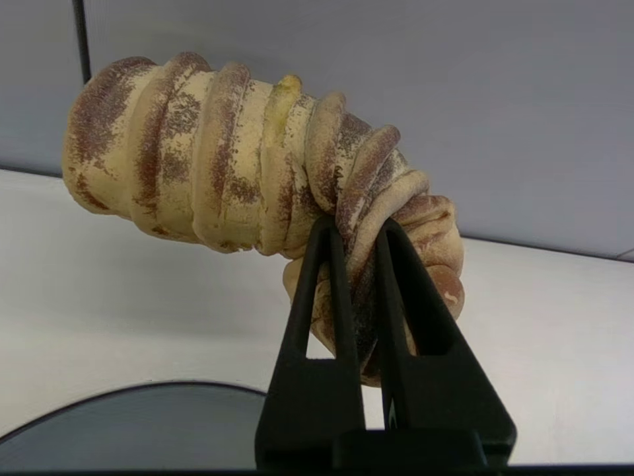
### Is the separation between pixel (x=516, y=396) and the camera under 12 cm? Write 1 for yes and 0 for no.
0

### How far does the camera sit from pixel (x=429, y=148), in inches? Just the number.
9.1

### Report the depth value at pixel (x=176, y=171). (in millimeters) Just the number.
105

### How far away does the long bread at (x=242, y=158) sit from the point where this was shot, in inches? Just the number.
4.2

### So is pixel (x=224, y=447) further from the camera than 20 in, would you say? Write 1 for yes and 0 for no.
0

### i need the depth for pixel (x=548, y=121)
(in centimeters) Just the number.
21.3

